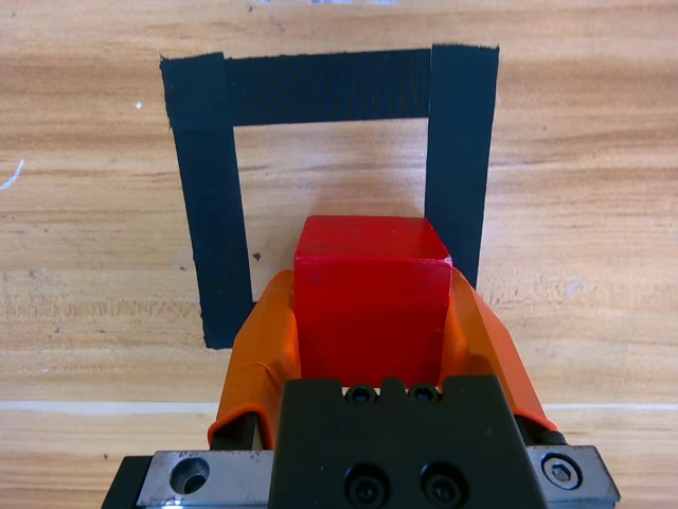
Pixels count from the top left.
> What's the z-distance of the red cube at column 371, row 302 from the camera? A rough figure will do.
4 in
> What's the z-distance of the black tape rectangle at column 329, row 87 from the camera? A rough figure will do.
5 in
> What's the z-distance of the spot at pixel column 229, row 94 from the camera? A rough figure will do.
5 in
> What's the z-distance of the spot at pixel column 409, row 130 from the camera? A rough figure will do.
5 in
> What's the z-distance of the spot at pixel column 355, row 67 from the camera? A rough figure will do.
5 in
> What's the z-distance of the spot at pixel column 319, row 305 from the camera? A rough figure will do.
4 in
